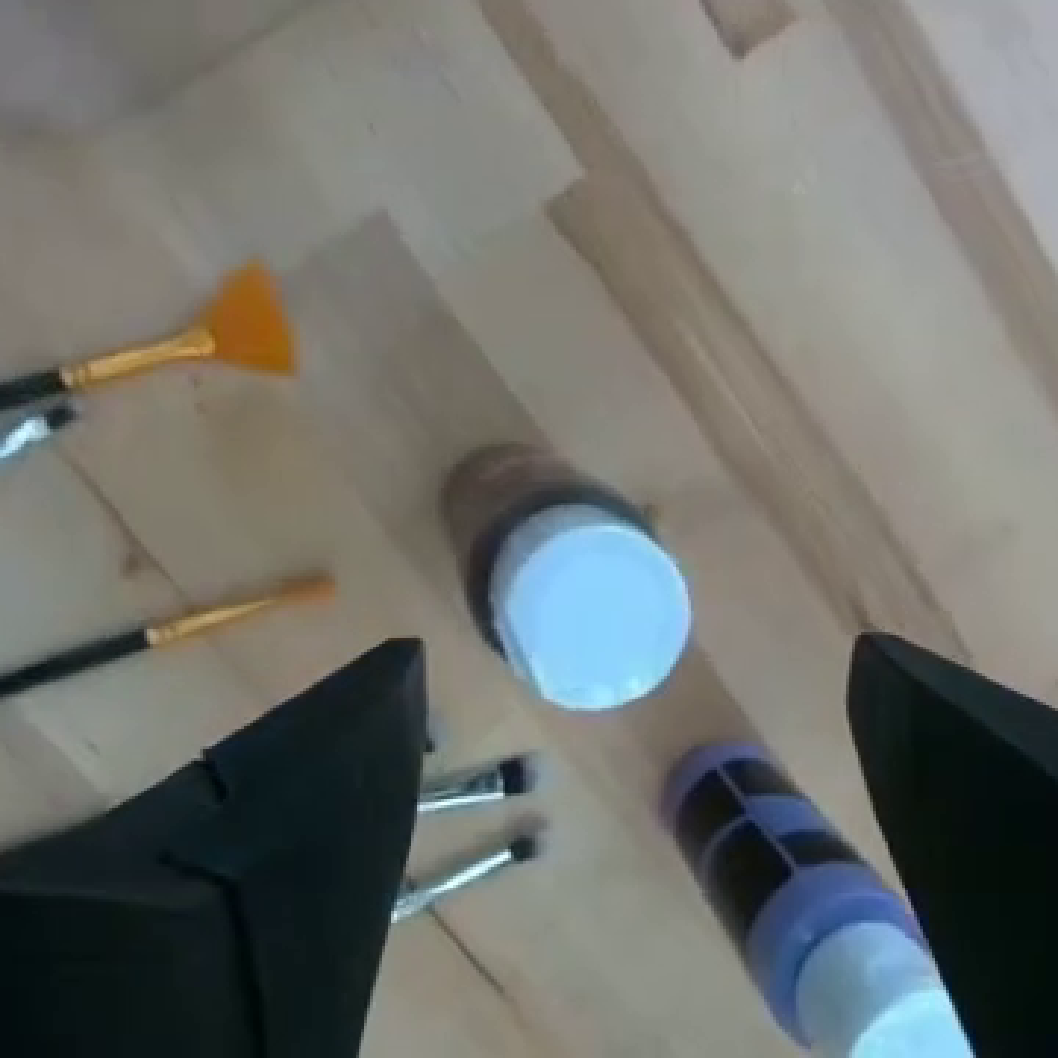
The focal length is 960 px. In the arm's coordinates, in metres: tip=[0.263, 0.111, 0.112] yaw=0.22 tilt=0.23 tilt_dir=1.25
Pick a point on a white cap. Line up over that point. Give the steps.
White cap: pixel (574, 601)
Going straight down, the gripper lands at: (625, 626)
Offset right in the image ≈ -0.007 m
Offset up in the image ≈ 0.004 m
Image right, in the arm's axes = (cos(yaw), sin(yaw)) = (cos(0.22), sin(0.22)) = (0.976, 0.218)
Image up, in the arm's axes = (-sin(yaw), cos(yaw)) = (-0.218, 0.976)
Move = offset right · image right + offset up · image up = -0.007 · (0.976, 0.218) + 0.004 · (-0.218, 0.976) = (-0.008, 0.002) m
New position = tip + move = (0.263, 0.111) + (-0.008, 0.002) = (0.255, 0.113) m
Distance to move = √((-0.008)² + 0.002²) = 0.008 m
Lined up before moving (within 0.02 m)? 0.008 < 0.02, so yes
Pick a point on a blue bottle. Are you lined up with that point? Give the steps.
Blue bottle: pixel (794, 877)
Going straight down, the gripper lands at: (625, 626)
Offset right in the image ≈ 0.042 m
Offset up in the image ≈ -0.064 m
Image right, in the arm's axes = (cos(yaw), sin(yaw)) = (cos(0.22), sin(0.22)) = (0.976, 0.218)
Image up, in the arm's axes = (-sin(yaw), cos(yaw)) = (-0.218, 0.976)
Move = offset right · image right + offset up · image up = 0.042 · (0.976, 0.218) + (-0.064) · (-0.218, 0.976) = (0.055, -0.053) m
New position = tip + move = (0.263, 0.111) + (0.055, -0.053) = (0.318, 0.058) m
Distance to move = √(0.055² + (-0.053)²) = 0.076 m
Lined up (within 0.02 m)? 0.076 ≥ 0.02, so no
